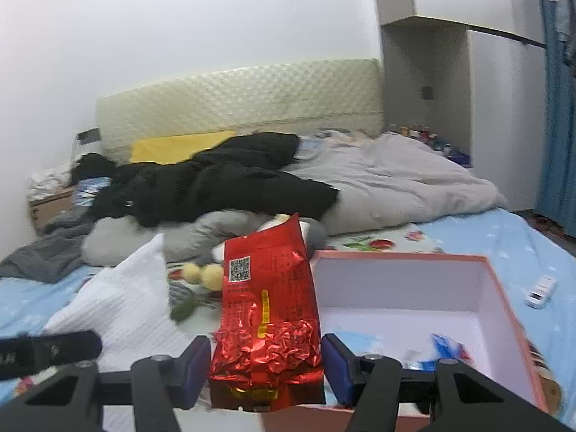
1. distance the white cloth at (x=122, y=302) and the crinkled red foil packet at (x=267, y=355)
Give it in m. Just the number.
0.121
